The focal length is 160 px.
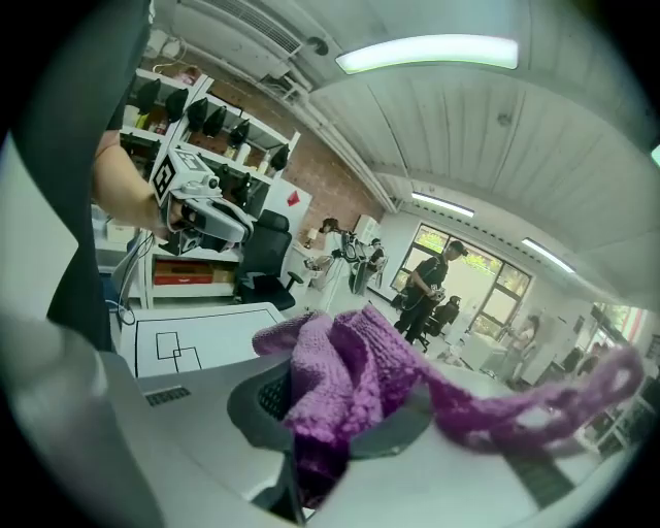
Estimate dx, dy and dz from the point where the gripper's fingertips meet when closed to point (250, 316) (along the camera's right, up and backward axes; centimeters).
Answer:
(-32.5, -15.2, -48.3)

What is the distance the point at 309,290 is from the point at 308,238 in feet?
3.595

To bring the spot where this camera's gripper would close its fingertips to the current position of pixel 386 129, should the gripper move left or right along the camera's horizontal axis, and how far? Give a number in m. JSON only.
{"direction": "right", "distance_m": 0.851}

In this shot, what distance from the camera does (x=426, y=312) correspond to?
6.386 ft

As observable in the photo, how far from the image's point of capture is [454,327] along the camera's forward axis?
3212 mm

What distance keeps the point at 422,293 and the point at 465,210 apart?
183.6 centimetres

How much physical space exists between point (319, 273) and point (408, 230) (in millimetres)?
3485

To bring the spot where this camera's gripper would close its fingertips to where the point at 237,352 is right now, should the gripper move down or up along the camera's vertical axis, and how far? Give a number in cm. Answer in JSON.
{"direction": "down", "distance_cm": 21.6}

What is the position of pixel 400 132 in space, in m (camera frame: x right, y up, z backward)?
(1.028, 1.978, -1.806)

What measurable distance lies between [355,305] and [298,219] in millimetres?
2384

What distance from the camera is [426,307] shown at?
75.76 inches

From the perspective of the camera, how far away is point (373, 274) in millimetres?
4017

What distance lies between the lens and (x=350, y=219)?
3928mm

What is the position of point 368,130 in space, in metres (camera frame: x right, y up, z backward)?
(0.620, 2.240, -2.093)

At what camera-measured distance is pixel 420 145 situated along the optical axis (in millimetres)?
1878

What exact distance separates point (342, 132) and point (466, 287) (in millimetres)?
4895

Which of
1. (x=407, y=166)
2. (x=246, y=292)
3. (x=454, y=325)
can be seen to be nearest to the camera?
(x=246, y=292)

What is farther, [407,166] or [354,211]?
[354,211]

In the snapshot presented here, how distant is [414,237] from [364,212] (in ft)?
5.829

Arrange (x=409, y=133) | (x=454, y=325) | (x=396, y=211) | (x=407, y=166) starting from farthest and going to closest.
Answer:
(x=396, y=211), (x=454, y=325), (x=407, y=166), (x=409, y=133)

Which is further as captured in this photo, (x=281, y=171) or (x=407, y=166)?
(x=407, y=166)

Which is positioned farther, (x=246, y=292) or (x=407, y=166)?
(x=407, y=166)

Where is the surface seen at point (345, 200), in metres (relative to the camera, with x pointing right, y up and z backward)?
(0.346, 1.522, -3.499)

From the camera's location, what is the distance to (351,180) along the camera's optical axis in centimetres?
332.2

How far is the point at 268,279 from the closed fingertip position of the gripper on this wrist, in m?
1.760

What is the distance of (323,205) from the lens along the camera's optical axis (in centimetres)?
308.8

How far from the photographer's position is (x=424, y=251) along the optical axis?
442.3 cm
